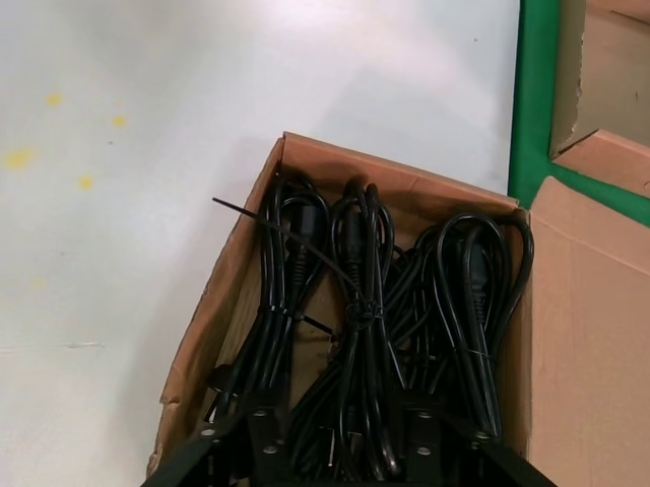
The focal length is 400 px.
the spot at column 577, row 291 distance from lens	11.1 inches.
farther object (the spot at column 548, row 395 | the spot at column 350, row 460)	The spot at column 548, row 395.
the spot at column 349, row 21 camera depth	15.8 inches.
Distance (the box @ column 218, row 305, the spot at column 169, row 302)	2.5 inches.
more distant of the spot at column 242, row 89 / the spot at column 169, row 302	The spot at column 242, row 89.
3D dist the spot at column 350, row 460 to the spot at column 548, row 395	5.2 inches.
